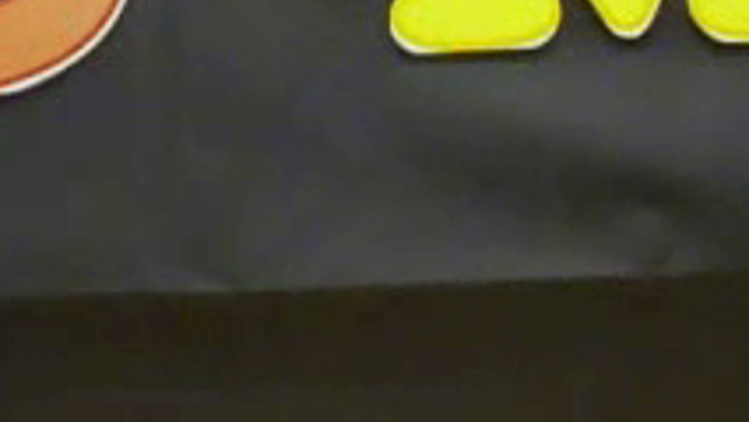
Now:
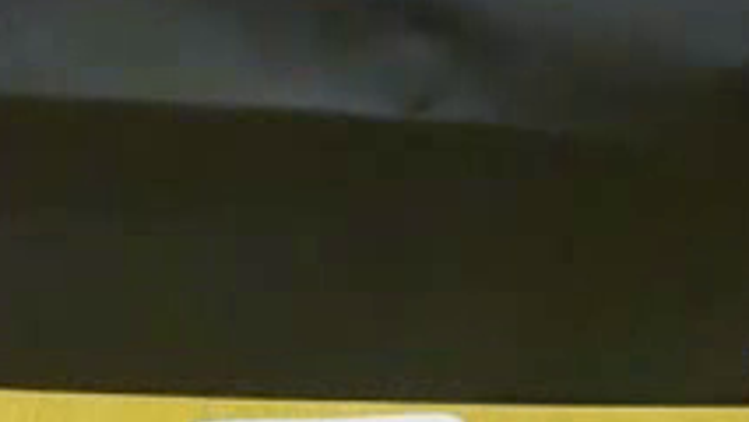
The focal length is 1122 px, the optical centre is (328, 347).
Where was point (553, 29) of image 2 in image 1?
out of view
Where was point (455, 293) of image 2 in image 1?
[707, 413]
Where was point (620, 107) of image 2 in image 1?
out of view
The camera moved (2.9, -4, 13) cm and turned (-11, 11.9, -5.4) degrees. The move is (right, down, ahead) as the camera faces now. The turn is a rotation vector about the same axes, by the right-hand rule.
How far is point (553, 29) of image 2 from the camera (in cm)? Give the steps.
Match in image 1: out of view, so can't triangulate
Depth ≈ 55.5 cm
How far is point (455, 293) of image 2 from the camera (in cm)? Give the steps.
Match in image 1: (707, 413)
Lens distortion: too large to triangulate
Depth ≈ 60.6 cm
